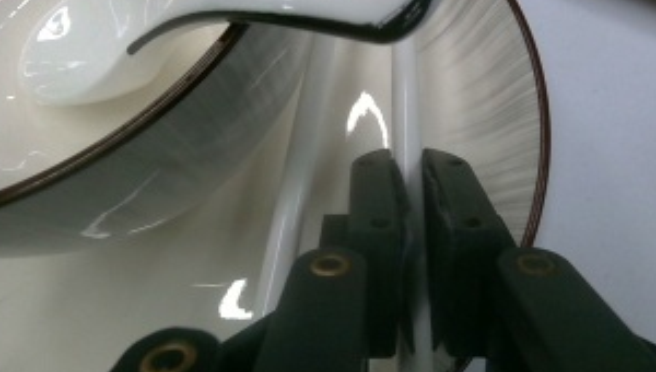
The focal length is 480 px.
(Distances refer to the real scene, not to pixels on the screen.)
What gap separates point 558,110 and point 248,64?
0.341ft

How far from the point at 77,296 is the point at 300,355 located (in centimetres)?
10.1

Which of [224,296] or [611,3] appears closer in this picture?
[224,296]

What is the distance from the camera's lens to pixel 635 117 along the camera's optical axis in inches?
5.33

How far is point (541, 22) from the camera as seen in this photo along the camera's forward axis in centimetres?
15.0

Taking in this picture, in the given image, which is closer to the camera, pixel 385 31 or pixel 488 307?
pixel 385 31

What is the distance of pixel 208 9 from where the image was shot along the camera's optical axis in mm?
69

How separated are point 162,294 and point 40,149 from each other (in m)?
0.051

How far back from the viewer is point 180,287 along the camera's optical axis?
131mm

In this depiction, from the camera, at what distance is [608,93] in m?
0.139

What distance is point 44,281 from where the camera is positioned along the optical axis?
5.36 inches

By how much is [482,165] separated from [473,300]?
0.165ft

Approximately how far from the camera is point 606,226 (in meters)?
0.126

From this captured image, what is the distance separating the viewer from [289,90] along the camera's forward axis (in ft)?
0.320

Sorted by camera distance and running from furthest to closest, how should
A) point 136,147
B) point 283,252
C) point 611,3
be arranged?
point 611,3
point 283,252
point 136,147

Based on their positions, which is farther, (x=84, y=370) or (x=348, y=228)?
(x=84, y=370)

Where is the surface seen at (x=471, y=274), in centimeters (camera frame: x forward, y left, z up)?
(7.6, -2.3, -1.4)

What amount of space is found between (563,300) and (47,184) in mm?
72

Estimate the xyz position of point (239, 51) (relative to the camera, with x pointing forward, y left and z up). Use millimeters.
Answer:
(73, 13, 21)

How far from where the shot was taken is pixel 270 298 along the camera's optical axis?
112 mm

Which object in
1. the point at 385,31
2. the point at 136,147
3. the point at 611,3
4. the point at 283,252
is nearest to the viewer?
the point at 385,31

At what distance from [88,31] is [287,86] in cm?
7.1

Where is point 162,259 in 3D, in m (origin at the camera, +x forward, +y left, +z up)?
(0.134, 0.045, -0.020)
